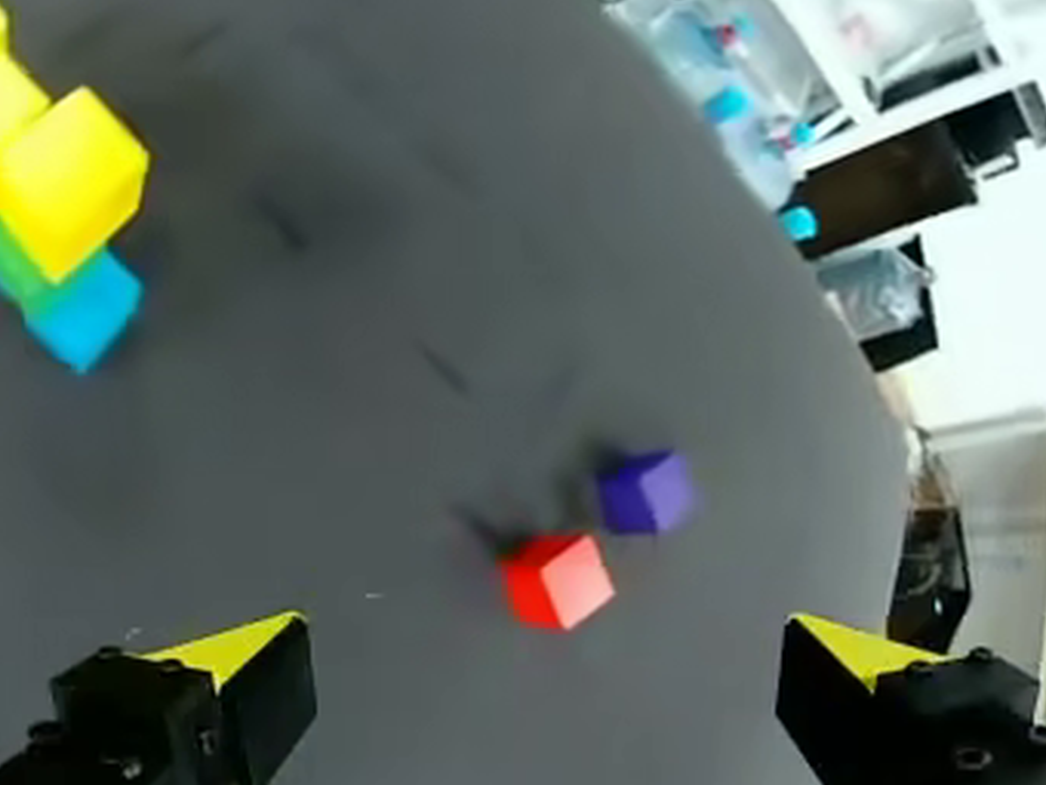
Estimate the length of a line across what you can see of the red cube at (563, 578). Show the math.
Real size ≈ 4.2 cm
Opposite edges: (512, 604), (600, 560)
Size in pixels = sqrt((600 - 512)^2 + (604 - 560)^2) = 98 px
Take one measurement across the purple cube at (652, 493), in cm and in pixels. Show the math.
Real size ≈ 4.7 cm
Opposite edges: (600, 502), (694, 486)
Size in pixels = sqrt((694 - 600)^2 + (502 - 486)^2) = 95 px
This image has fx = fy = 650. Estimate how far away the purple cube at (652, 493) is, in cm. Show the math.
Depth = focal length * real size / size in pixels = 650 * 4.7 / 95 = 32.2 cm
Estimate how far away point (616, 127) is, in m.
0.380
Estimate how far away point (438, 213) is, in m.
0.283
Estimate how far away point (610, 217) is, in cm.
35.9
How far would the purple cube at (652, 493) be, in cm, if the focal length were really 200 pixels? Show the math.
Depth = focal length * real size / size in pixels = 200 * 4.7 / 95 = 9.9 cm
